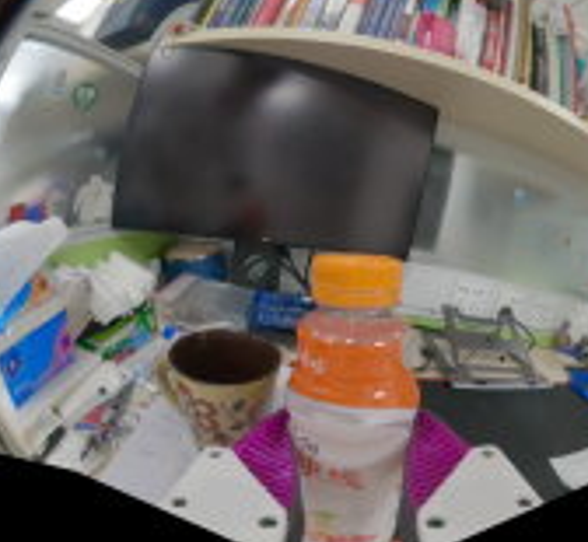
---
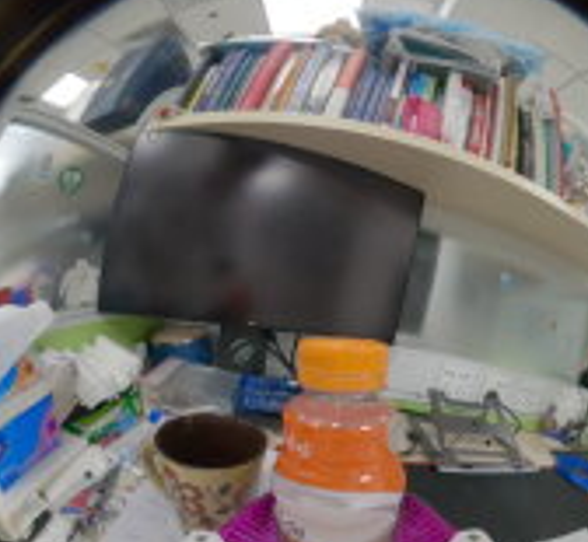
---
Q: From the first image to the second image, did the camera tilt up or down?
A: up
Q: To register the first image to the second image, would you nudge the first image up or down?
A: down
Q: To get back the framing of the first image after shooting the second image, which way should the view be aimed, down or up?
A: down
